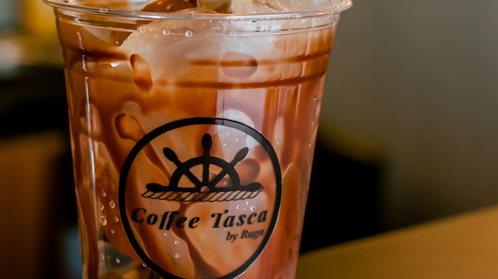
How wide is the coffee logo at (199, 199), so I know how far to open the claw? A rough figure will do. Use a full sentence.

From the image, the width of the coffee logo at (199, 199) is estimated at 2 inches.

